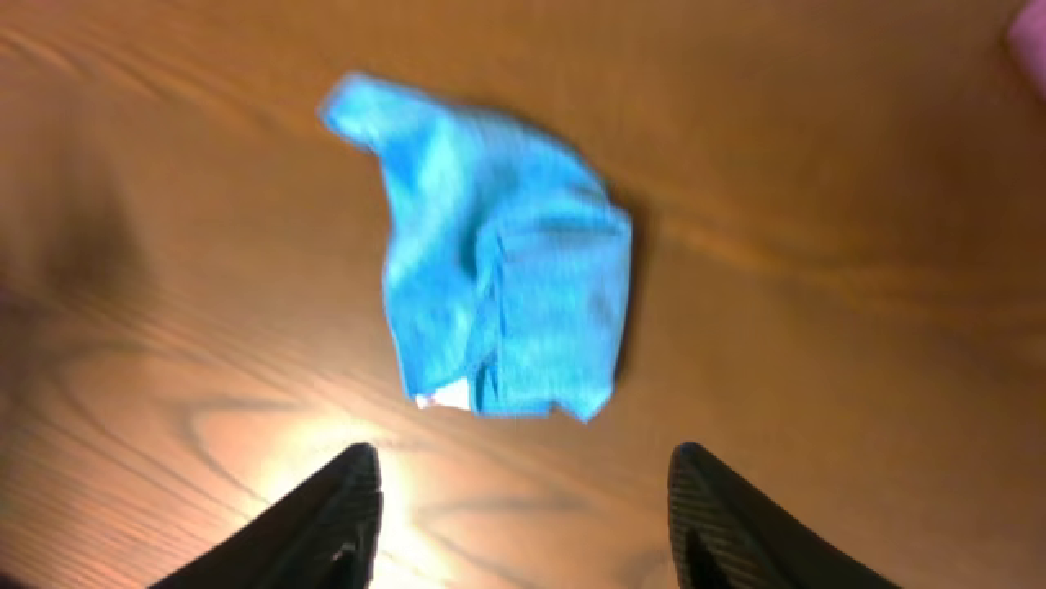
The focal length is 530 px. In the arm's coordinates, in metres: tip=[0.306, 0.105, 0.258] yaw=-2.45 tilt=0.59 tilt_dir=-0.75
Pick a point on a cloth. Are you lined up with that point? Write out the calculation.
Cloth: at (510, 244)
Going straight down, the gripper lands at: (556, 407)
Error right in the picture: about -0.029 m
Error up in the picture: about 0.107 m
Picture right, in the arm's axes = (cos(yaw), sin(yaw)) = (cos(-2.45), sin(-2.45)) = (-0.770, -0.638)
Picture up, in the arm's axes = (-sin(yaw), cos(yaw)) = (0.638, -0.770)
Move = error right * picture right + error up * picture up = -0.029 * (-0.770, -0.638) + 0.107 * (0.638, -0.770) = (0.091, -0.064) m
Target = tip + move = (0.306, 0.105) + (0.091, -0.064) = (0.397, 0.041) m
Distance to move = sqrt(0.091^2 + (-0.064)^2) = 0.111 m
Lined up (within 0.02 m)? 0.111 >= 0.02, so no
